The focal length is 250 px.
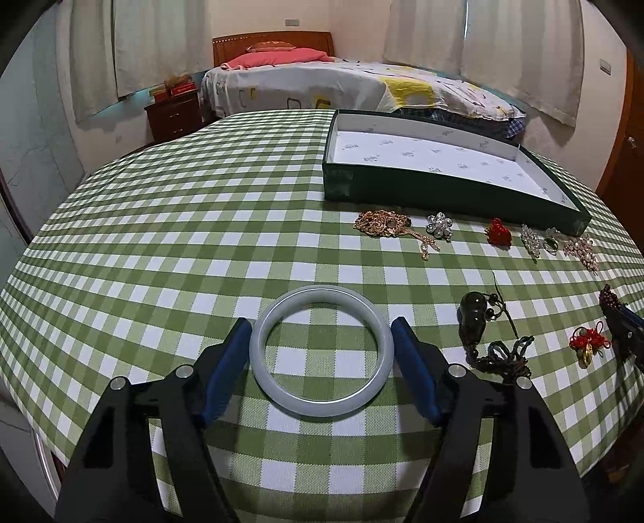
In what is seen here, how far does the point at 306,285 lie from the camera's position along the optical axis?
14.7 centimetres

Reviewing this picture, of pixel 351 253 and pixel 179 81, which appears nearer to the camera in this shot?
pixel 351 253

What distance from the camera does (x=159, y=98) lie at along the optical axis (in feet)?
4.613

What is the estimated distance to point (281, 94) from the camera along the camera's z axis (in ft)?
2.717

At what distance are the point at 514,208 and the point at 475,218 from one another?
0.045m

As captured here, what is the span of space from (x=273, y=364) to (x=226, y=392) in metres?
0.039

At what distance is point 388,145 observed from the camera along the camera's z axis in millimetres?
304

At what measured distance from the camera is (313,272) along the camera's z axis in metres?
0.155

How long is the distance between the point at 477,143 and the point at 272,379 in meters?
0.433

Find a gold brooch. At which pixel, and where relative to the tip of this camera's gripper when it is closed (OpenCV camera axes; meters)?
(382,223), offset (0.046, -0.061, 0.051)

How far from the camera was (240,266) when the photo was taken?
0.516 feet

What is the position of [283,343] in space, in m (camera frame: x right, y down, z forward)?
(-0.020, 0.043, 0.121)

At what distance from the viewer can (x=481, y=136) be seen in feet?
1.020

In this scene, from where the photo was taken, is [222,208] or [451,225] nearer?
[451,225]

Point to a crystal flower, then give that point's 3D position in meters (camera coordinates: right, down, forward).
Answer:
(440, 225), at (0.091, -0.026, 0.176)

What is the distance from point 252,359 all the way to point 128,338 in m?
0.089

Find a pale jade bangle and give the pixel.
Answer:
(266,374)

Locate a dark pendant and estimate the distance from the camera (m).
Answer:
(473, 318), 0.115 m

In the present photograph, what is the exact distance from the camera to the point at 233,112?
51.68 inches

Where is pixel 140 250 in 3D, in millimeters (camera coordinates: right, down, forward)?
(-154, -7, 169)

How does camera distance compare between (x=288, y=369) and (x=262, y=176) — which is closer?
(x=288, y=369)
